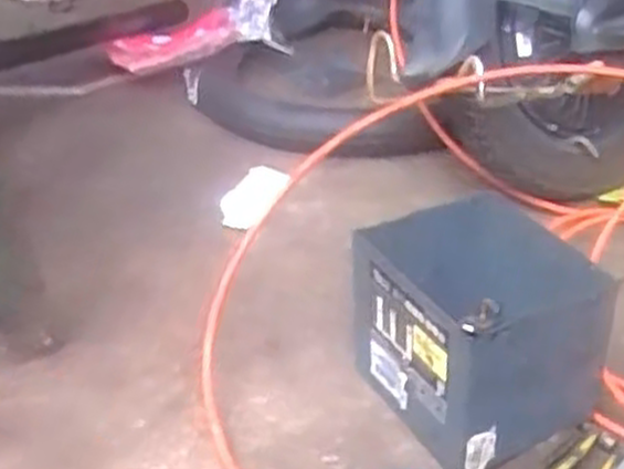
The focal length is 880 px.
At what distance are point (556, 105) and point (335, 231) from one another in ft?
0.94

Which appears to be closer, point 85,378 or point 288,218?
point 85,378

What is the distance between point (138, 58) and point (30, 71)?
16.5 cm

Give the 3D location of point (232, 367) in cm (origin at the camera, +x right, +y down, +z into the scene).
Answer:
(-6.8, 12.2, 83.1)

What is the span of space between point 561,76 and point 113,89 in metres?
0.69

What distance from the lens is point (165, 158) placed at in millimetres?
1226

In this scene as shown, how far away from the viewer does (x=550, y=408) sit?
693 millimetres

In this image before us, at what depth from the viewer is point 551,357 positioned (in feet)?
2.11

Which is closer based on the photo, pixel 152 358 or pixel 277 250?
pixel 152 358

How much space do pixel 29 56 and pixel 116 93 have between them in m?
0.19

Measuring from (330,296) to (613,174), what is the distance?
0.38 meters

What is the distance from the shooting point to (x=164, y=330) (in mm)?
891

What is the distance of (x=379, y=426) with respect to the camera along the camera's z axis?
76.4 cm

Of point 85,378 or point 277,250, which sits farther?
point 277,250

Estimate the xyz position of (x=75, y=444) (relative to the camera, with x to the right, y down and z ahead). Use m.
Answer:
(-0.188, 0.175, 0.783)

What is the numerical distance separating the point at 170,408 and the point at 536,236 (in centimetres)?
35.0

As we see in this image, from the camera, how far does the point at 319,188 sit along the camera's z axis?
42.77 inches

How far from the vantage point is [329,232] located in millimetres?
1031

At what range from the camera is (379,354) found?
77.3 cm

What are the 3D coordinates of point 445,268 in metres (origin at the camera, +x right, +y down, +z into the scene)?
(0.124, 0.031, 0.816)

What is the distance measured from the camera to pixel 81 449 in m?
0.78
